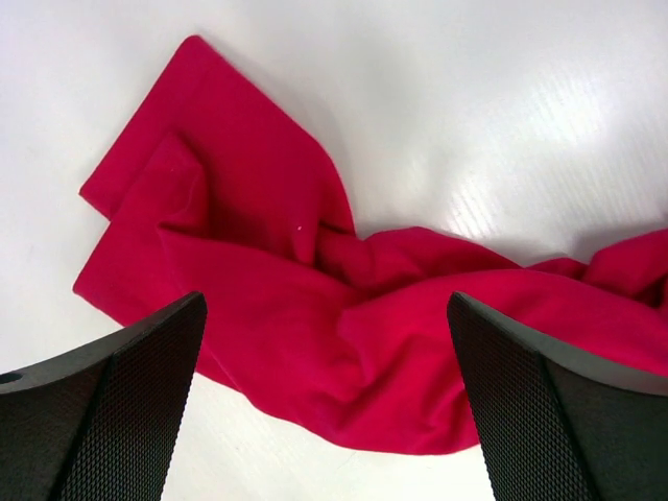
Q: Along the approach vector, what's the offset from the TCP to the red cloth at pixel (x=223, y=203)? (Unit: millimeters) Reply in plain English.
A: To be level with the red cloth at pixel (x=223, y=203), the gripper must still advance 95 millimeters.
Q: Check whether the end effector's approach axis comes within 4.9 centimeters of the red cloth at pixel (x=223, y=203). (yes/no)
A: No
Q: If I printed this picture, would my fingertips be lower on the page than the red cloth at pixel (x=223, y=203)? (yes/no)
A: Yes.
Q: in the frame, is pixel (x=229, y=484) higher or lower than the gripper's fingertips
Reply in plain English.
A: In the frame, pixel (x=229, y=484) appears lower than the gripper's fingertips.
